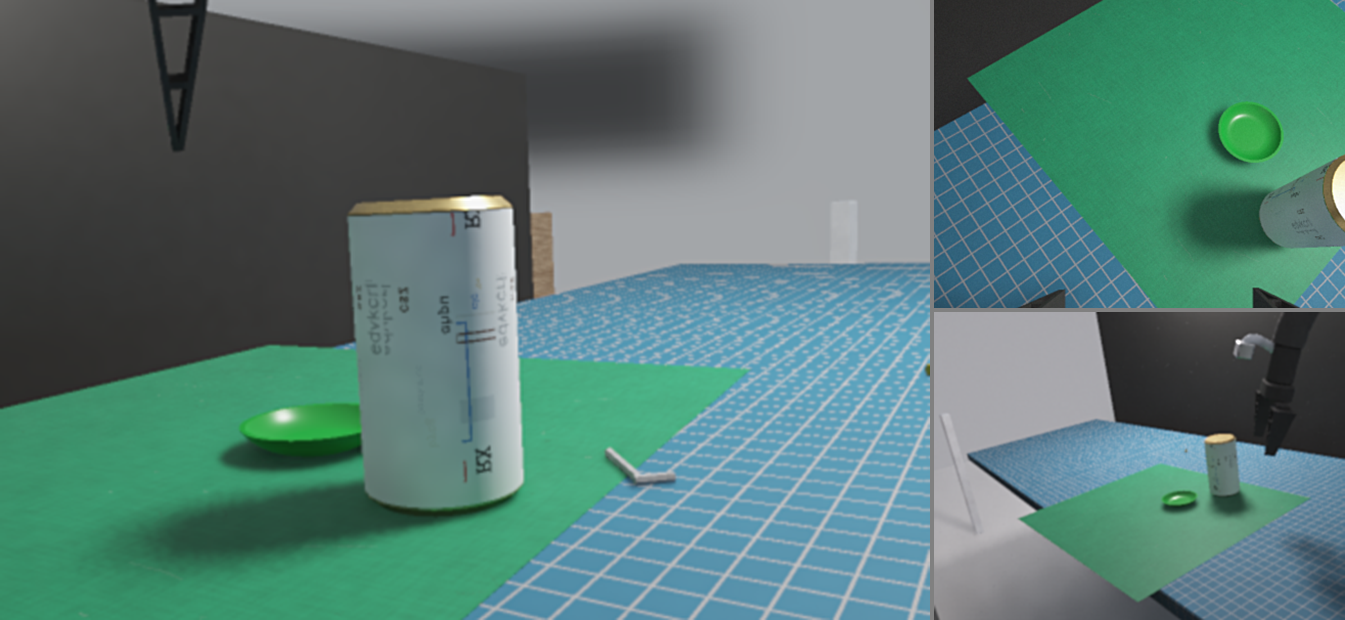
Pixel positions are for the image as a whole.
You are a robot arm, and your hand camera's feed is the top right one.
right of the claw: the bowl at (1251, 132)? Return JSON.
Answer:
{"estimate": true}
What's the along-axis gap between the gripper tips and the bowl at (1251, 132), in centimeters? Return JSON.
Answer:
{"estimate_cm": 18.1}
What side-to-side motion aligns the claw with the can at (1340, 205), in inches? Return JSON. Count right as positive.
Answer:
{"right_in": 4.7}
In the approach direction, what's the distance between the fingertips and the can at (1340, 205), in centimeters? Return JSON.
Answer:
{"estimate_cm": 3.9}
